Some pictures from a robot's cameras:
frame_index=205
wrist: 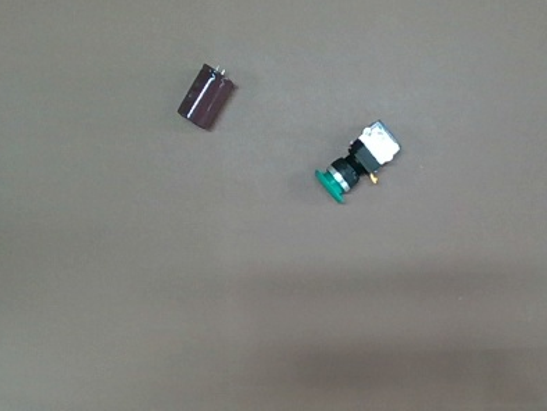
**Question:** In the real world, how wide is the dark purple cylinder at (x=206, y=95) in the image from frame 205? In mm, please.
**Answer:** 32 millimetres.

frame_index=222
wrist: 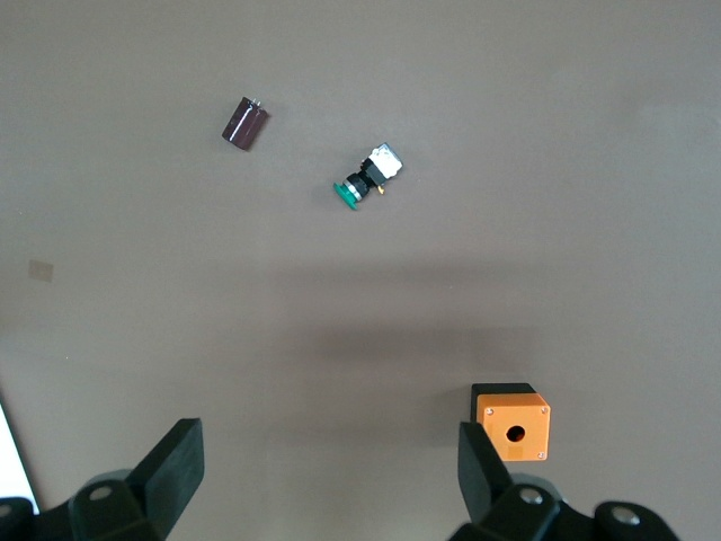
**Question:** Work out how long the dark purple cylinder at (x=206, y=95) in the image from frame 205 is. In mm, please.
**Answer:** 53 millimetres.

